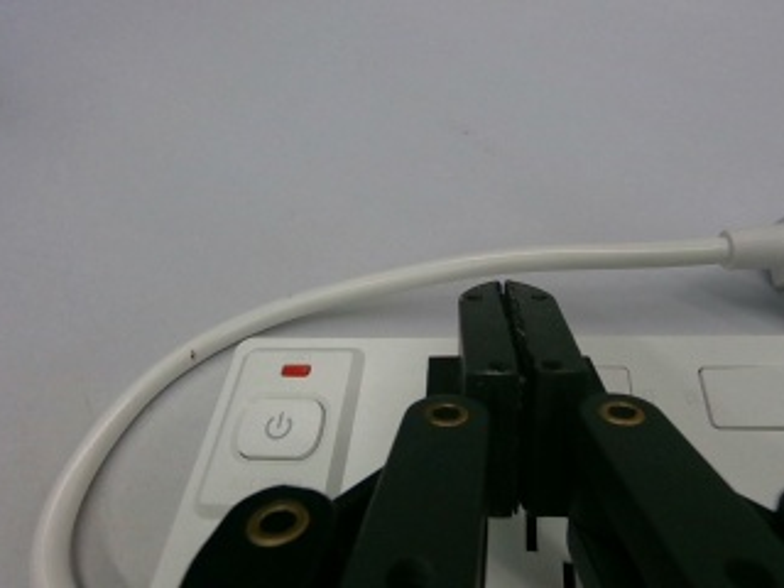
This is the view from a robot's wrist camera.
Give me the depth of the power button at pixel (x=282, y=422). The power button at pixel (x=282, y=422) sits about 11.2 centimeters away.
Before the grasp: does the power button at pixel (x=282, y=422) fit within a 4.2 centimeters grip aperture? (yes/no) Yes
